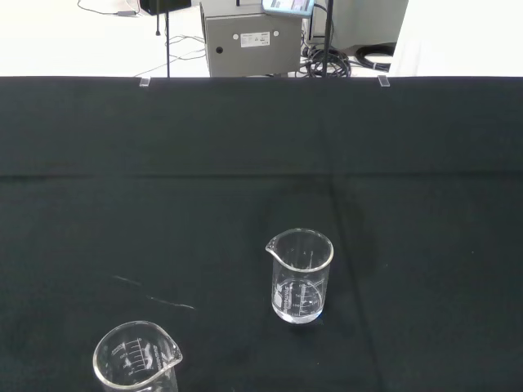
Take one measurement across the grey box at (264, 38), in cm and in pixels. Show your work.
True size ≈ 43.4 cm
Endpoints: (204, 38), (301, 38)
Apparent size = 301 - 204 = 97 px
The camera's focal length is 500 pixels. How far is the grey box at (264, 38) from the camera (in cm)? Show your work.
Depth = focal length × true size / apparent size = 500 × 43.4 / 97 = 223.7 cm
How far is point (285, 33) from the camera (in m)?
2.248
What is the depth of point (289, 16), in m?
2.203
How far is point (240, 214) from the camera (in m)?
0.731
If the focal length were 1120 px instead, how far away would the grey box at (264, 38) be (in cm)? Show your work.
Depth = focal length × true size / apparent size = 1120 × 43.4 / 97 = 501.1 cm
